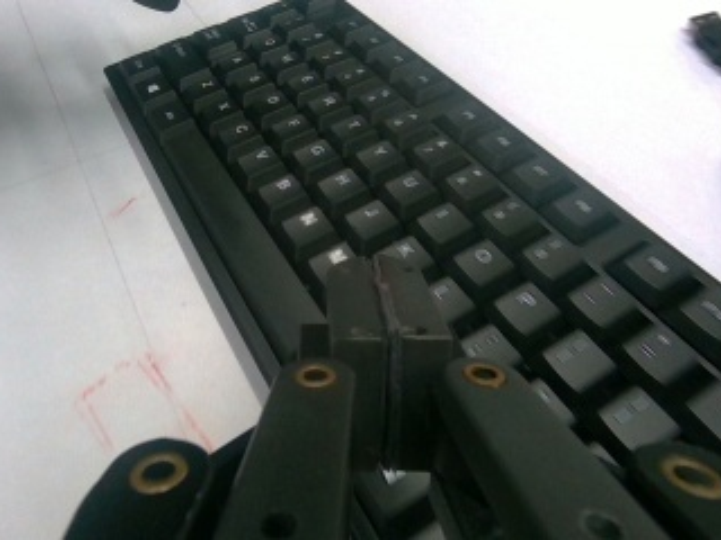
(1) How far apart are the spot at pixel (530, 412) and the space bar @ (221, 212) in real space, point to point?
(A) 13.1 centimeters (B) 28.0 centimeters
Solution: A
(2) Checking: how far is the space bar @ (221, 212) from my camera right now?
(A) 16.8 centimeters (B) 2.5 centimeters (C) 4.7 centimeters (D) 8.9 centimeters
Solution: A
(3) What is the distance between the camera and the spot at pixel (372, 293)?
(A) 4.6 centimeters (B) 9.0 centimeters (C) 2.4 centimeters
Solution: B
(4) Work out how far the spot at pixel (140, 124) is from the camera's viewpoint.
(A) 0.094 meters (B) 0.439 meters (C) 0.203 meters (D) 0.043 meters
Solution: C
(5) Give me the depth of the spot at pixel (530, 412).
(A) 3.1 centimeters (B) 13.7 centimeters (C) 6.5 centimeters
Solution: C
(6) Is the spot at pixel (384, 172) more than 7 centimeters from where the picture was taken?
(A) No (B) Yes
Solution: B
